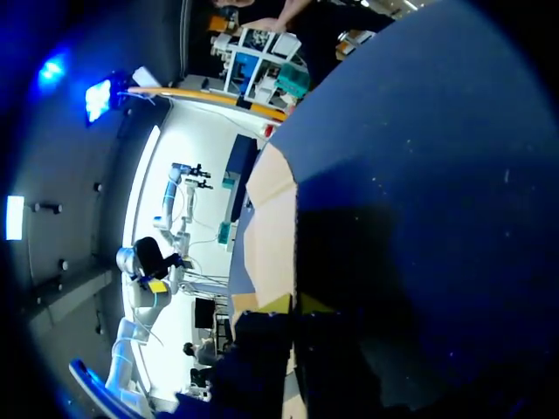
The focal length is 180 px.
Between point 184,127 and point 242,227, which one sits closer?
point 242,227

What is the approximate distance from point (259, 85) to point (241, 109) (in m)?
0.706

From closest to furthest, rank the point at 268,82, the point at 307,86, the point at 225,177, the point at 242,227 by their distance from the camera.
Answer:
the point at 242,227
the point at 225,177
the point at 307,86
the point at 268,82

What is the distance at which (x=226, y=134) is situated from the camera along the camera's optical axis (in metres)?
3.000

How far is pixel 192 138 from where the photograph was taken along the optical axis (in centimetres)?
276.2

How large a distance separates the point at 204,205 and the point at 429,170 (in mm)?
3248

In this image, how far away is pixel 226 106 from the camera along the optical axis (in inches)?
107.92

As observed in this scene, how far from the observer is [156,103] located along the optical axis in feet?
7.266

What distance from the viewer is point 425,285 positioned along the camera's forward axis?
0.244 feet

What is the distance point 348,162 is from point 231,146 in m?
3.411

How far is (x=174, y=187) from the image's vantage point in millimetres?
1157

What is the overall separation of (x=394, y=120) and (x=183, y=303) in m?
3.698

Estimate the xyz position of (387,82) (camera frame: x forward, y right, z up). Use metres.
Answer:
(0.120, 0.093, 0.139)

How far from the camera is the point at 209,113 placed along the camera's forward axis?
2.829 m

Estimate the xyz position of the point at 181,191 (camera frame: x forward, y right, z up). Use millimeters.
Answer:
(2275, -1608, 471)

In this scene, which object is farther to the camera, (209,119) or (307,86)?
(209,119)

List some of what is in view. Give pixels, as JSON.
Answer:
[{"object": "box", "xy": [293, 305]}]

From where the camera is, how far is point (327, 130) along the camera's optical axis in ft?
0.712
